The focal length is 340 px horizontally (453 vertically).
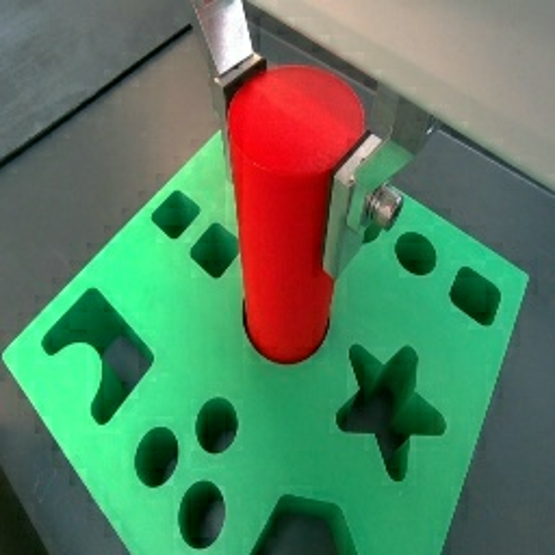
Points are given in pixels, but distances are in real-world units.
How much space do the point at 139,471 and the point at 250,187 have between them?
125mm

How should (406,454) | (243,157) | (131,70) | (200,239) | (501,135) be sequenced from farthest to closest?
1. (131,70)
2. (200,239)
3. (406,454)
4. (243,157)
5. (501,135)

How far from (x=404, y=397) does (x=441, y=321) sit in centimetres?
4.0

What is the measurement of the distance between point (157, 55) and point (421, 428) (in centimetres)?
40.7

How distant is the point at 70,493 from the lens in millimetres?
204

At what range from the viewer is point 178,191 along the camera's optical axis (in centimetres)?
24.5

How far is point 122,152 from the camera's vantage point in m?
0.334

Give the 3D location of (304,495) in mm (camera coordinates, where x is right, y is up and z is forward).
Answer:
(16, -78, 160)

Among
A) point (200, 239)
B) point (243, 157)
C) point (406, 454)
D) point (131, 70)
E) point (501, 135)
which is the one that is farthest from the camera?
point (131, 70)

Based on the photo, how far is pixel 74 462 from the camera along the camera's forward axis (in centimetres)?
16.6

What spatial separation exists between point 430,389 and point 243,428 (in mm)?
101

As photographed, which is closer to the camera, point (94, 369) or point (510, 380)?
point (94, 369)

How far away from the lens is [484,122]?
0.067 meters

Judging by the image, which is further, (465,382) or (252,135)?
(465,382)

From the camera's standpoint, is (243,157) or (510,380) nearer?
(243,157)

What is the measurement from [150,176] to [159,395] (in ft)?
0.625

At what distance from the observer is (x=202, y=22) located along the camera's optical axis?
0.121 m

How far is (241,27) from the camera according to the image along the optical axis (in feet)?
0.422

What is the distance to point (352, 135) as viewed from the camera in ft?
0.383

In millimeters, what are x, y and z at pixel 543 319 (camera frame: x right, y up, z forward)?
(206, -24, 254)

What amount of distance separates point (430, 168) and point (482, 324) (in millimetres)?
147

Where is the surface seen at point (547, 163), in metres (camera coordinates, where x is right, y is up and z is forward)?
(0.052, 0.016, 0.063)

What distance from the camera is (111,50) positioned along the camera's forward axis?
1.238 ft
